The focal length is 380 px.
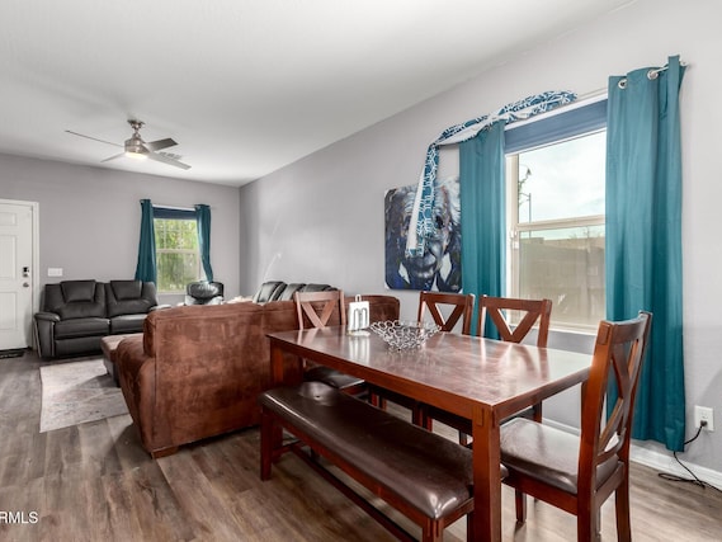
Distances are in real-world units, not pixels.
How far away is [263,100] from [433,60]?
1600 millimetres

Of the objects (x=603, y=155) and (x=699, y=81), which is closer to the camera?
(x=699, y=81)

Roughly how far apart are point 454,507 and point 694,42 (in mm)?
2580

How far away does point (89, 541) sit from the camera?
1.55 meters

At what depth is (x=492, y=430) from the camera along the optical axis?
42.5 inches

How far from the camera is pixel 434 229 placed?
3.36 metres

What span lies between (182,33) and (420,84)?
1.85 metres

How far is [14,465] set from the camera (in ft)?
7.00

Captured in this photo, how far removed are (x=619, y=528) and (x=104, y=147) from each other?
19.3 feet

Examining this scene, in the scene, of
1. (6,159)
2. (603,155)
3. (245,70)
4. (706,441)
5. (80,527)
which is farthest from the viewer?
(6,159)

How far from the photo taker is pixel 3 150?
15.8 feet

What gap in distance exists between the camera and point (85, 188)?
5.54 meters

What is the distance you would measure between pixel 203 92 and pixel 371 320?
2478mm

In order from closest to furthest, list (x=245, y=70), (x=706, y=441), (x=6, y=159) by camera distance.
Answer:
(x=706, y=441) < (x=245, y=70) < (x=6, y=159)

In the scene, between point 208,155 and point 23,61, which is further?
point 208,155

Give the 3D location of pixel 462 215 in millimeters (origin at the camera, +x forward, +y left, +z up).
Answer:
(3089, -825, 455)

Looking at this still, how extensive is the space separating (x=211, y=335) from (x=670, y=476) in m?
2.71

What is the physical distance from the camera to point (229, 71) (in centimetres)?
297

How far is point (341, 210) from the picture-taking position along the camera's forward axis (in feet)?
15.0

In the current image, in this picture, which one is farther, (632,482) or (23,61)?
(23,61)

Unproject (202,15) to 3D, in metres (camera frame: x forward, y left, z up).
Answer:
(2.29, 0.97, 1.57)

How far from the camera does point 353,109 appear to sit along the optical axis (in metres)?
3.72

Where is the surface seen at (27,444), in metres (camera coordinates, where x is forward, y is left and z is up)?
(2.38, 2.14, -1.11)
